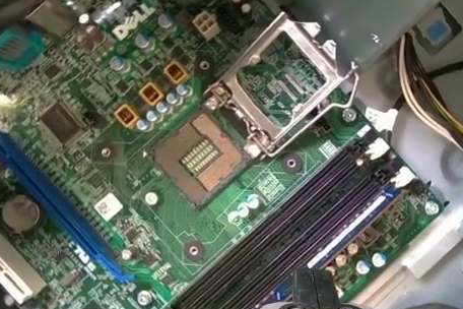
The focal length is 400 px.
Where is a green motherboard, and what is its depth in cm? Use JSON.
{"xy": [107, 113], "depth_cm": 22.7}
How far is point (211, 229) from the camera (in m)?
0.229
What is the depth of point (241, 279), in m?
0.224
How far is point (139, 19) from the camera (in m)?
0.228
